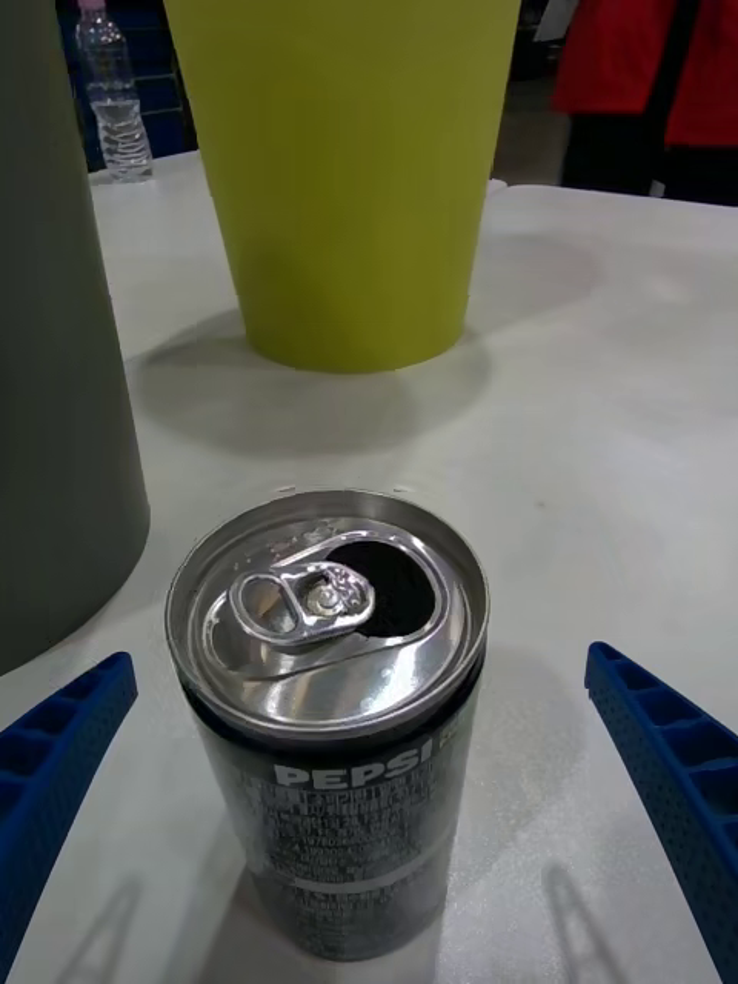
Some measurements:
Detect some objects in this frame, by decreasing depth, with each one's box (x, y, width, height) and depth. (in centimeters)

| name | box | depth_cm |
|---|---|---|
| clear plastic bottle | [75, 0, 77, 181] | 79.3 |
| yellow-green cup | [166, 0, 352, 372] | 29.2 |
| gray cup | [0, 0, 149, 673] | 20.4 |

